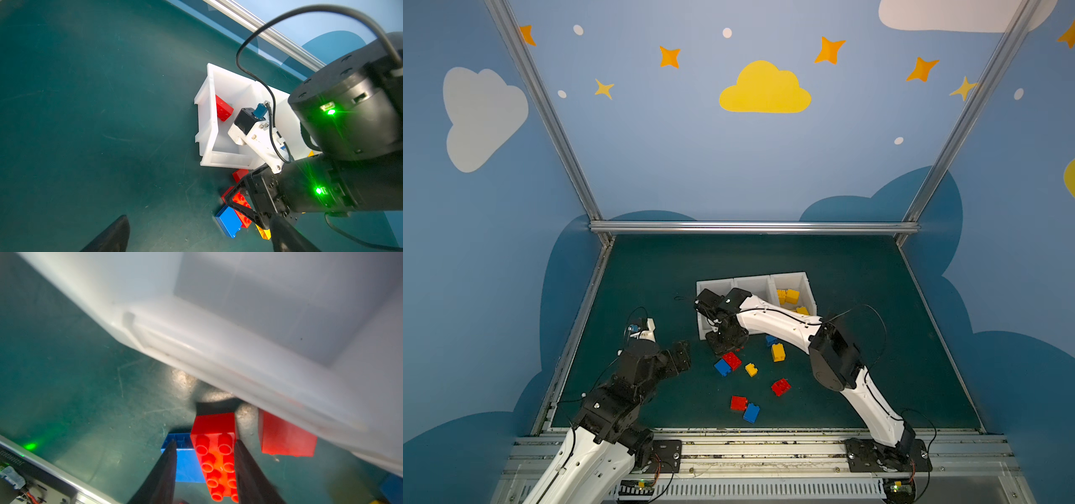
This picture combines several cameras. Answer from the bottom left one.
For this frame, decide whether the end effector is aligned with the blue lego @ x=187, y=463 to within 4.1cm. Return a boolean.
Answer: True
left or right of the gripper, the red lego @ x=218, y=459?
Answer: Right
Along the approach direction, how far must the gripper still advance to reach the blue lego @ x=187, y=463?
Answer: 0.007m
